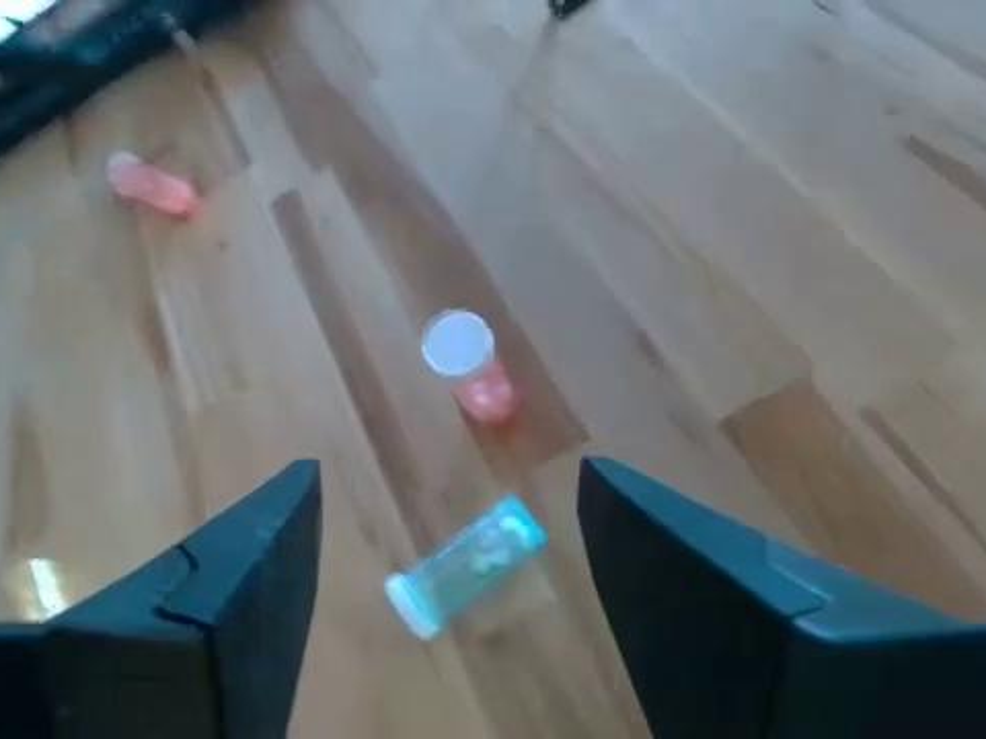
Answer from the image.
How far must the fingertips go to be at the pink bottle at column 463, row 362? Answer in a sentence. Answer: The pink bottle at column 463, row 362 sits 137 millimeters from the gripper's fingertips.
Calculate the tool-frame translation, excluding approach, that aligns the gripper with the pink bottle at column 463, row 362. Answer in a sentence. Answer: The sideways and vertical offset from the gripper's axis to the pink bottle at column 463, row 362 is 12 millimeters to the right and 27 millimeters down.
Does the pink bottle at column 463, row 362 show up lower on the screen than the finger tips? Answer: No.
